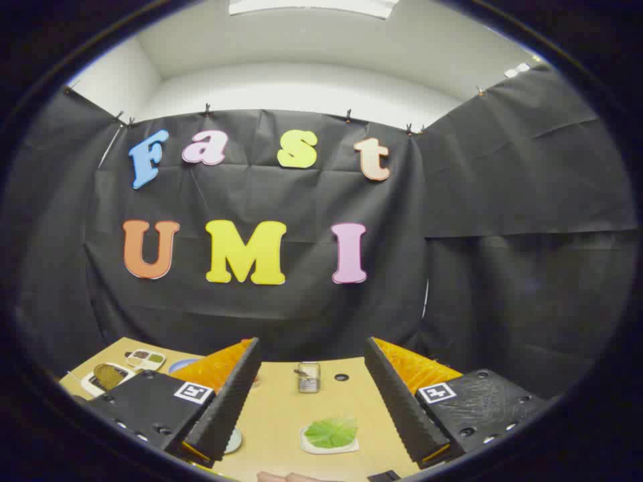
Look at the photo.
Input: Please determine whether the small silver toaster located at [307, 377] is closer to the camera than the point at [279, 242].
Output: Yes
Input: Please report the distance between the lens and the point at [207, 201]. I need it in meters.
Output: 0.887
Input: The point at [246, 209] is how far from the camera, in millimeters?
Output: 929
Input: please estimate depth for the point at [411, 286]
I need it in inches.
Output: 40.4
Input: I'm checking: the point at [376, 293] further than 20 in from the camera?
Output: Yes
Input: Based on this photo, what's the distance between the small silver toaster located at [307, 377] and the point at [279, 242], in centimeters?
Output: 65.1
